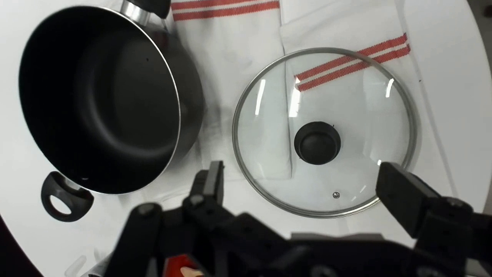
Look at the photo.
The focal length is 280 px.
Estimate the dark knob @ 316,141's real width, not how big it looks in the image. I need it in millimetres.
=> 59 millimetres
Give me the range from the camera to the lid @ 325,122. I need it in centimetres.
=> 37.9 centimetres
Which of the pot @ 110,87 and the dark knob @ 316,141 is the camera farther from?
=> The pot
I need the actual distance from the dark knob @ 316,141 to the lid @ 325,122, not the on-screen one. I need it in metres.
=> 0.038 metres
